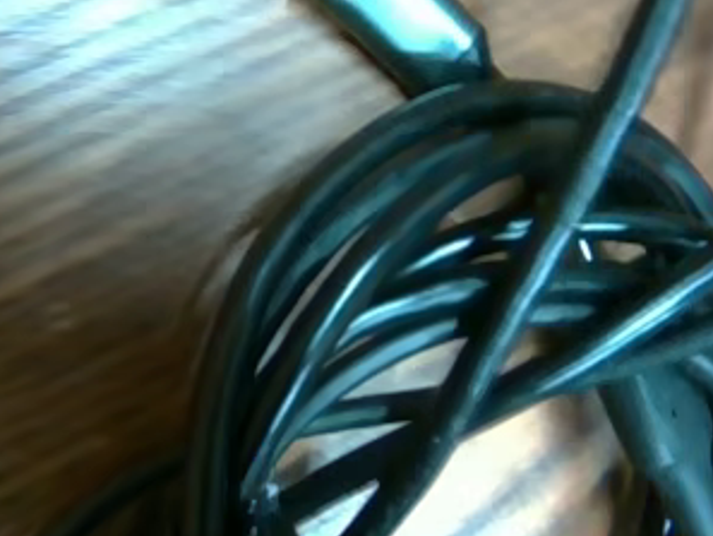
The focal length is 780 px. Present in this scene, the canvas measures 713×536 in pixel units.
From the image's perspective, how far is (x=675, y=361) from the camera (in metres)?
0.108

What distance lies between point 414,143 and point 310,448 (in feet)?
0.136

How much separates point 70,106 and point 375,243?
0.130 feet

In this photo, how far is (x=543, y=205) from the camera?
0.099 m

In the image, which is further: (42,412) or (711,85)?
(711,85)

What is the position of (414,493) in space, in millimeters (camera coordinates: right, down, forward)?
(7, 27, 97)

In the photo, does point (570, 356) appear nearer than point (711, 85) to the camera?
Yes

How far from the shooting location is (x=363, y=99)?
104 millimetres

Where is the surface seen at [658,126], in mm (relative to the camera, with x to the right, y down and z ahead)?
(43, -21, 122)

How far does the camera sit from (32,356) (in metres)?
0.091

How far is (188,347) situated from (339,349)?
20mm

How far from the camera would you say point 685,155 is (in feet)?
0.407

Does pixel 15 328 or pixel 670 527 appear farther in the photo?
pixel 670 527

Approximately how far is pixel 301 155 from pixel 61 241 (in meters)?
0.032

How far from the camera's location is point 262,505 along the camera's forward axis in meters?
0.089

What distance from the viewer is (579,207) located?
9.8 cm

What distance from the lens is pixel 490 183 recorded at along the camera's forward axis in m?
0.102

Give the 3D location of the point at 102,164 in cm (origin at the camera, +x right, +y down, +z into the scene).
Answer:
(-3.1, -1.3, 9.1)

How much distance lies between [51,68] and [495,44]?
0.059 m

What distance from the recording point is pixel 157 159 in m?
0.094
